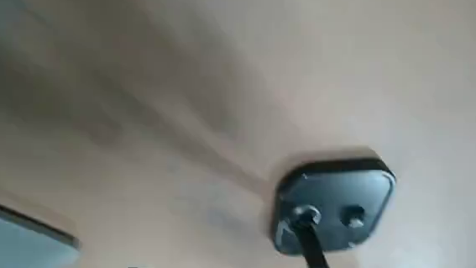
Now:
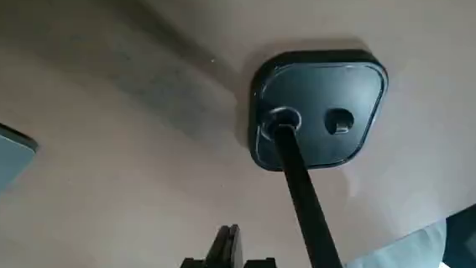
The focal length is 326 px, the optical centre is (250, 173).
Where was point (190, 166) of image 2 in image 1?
[215, 256]
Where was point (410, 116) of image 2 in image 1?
[413, 204]
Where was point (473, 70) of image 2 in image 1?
[466, 166]
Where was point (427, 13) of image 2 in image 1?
[425, 128]
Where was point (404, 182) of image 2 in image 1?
[409, 258]
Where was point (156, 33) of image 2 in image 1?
[199, 154]
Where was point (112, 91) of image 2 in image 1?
[155, 199]
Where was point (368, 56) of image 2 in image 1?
[379, 164]
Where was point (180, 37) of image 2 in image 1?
[218, 156]
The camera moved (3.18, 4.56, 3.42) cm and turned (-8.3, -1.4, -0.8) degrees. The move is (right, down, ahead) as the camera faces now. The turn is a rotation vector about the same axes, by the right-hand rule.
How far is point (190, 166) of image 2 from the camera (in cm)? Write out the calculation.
Match in image 1: (215, 256)
Lens distortion: small
Without the rotation = (215, 256) rotated by (8.3, 1.4, 0.8) degrees = (223, 207)
Shift in y = 207 - 166 = 41 px
Pixels from centre = 207 - 173 = 34 px
Depth = (focal length * move down - pixels from centre * move ahead) / shift = (326 * 4.56 - 34 * 3.42) / 41 = (1486.56 - 116.28) / 41 = 1370.28 / 41 = 33.4 cm
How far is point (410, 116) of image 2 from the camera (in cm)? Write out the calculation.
Match in image 1: (413, 204)
Lens distortion: small
Without the rotation = (413, 204) rotated by (8.3, 1.4, 0.8) degrees = (422, 159)
Shift in y = 159 - 116 = 43 px
Pixels from centre = 159 - 173 = -14 px
Depth = (focal length * move down - pixels from centre * move ahead) / shift = (326 * 4.56 - (-14) * 3.42) / 43 = (1486.56 - (-47.88)) / 43 = 1534.44 / 43 = 35.7 cm
